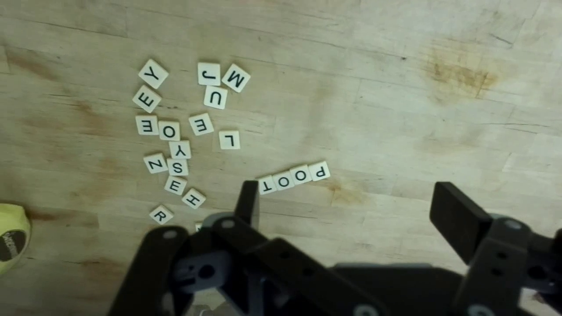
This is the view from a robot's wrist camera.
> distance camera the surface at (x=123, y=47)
26.5 centimetres
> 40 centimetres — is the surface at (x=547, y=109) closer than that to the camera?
yes
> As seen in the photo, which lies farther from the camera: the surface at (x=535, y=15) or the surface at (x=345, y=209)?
the surface at (x=345, y=209)
